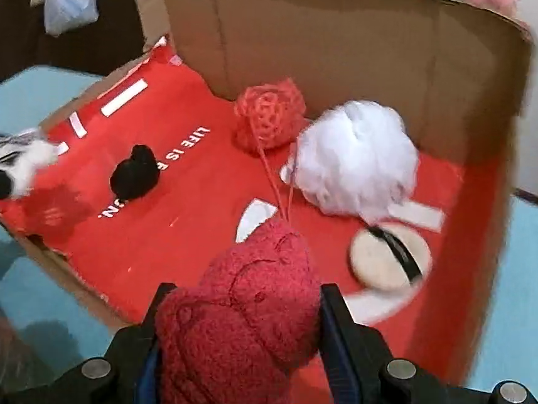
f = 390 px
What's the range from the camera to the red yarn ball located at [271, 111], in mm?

around 302 millimeters

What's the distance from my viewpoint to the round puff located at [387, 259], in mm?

around 231 millimeters

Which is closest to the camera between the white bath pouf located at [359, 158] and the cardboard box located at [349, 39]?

the white bath pouf

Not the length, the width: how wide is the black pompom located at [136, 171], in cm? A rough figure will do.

around 4 centimeters

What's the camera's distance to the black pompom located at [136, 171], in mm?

around 304 millimeters

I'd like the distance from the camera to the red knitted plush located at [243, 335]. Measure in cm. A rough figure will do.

around 9 centimeters

